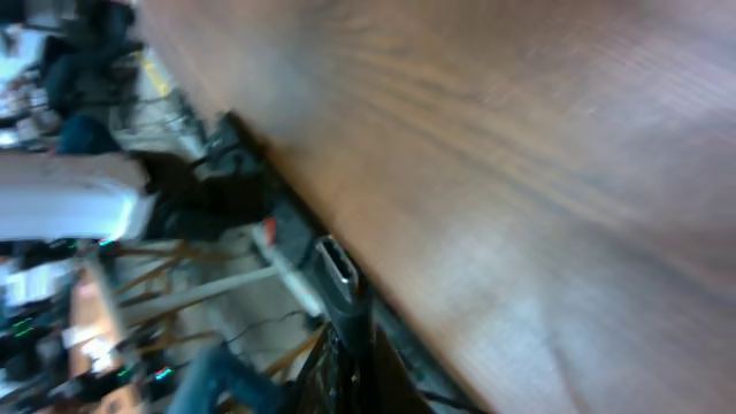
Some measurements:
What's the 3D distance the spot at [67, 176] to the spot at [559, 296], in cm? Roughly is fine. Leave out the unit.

38

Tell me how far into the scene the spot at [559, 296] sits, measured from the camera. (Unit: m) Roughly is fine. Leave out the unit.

0.26

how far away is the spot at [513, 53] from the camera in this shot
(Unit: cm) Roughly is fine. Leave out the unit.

26

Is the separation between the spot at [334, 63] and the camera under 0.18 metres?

no

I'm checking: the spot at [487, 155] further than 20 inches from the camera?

no

